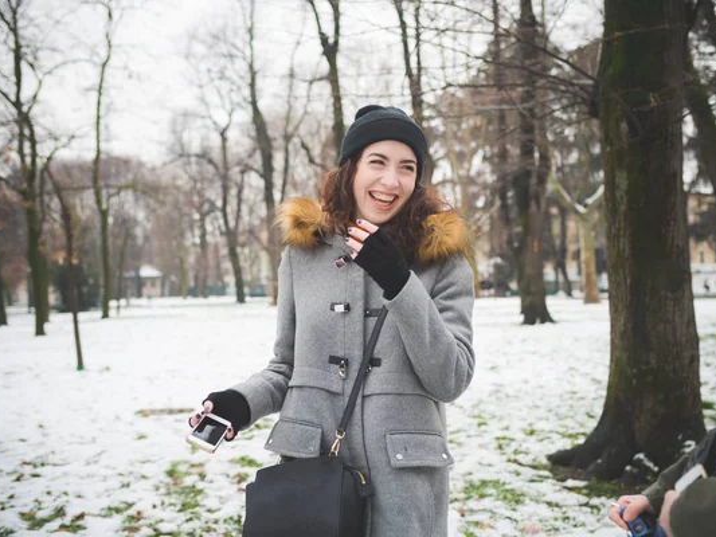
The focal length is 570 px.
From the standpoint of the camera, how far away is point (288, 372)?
207cm

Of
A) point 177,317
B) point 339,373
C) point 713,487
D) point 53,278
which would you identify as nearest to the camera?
point 713,487

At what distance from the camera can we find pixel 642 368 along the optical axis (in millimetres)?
4354

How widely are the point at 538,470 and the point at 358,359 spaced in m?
3.59

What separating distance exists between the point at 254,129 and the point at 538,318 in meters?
20.5

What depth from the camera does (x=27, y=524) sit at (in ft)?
13.1

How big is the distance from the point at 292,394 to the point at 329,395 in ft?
0.42

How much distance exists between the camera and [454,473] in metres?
4.81

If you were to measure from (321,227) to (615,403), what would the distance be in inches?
140

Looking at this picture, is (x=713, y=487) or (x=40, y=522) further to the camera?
(x=40, y=522)

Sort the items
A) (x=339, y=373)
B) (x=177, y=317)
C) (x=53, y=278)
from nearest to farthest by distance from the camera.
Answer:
1. (x=339, y=373)
2. (x=177, y=317)
3. (x=53, y=278)

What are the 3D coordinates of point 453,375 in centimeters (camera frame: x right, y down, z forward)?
(29, 33, 173)

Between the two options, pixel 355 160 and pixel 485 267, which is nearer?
pixel 355 160

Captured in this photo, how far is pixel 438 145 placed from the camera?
26.5 metres

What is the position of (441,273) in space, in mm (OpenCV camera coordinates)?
(284, 16, 1932)

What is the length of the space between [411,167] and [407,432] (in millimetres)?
905

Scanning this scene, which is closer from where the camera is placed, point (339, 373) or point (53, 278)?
point (339, 373)

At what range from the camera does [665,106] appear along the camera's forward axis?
13.6ft

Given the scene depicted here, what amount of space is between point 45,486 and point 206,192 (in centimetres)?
4005

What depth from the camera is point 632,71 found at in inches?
169

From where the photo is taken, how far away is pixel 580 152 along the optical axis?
80.7ft

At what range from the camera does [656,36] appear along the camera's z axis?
4205 mm

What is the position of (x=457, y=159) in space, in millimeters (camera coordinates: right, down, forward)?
(4991, -5497, 28390)
